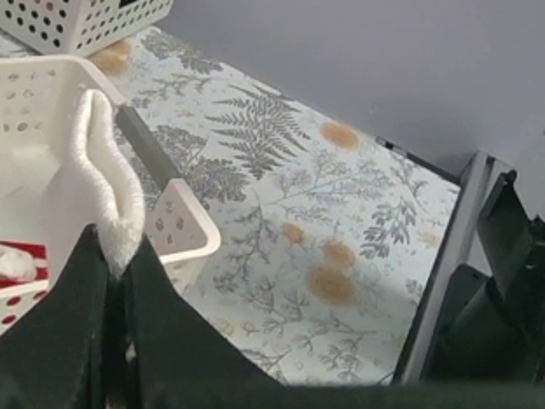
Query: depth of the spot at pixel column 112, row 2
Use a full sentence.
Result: From the viewpoint of this photo, the spot at pixel column 112, row 2 is 67.6 centimetres away.
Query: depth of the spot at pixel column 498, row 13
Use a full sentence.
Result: From the viewpoint of this photo, the spot at pixel column 498, row 13 is 77.1 centimetres away.
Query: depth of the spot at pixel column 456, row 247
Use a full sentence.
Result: From the viewpoint of this photo, the spot at pixel column 456, row 247 is 68.9 centimetres away.
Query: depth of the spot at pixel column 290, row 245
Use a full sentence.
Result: From the viewpoint of this photo, the spot at pixel column 290, row 245 is 61.0 centimetres away.
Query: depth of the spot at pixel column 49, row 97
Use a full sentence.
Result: From the viewpoint of this photo, the spot at pixel column 49, row 97 is 55.3 centimetres away.
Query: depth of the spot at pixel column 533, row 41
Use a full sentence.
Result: From the viewpoint of this photo, the spot at pixel column 533, row 41 is 77.5 centimetres away.
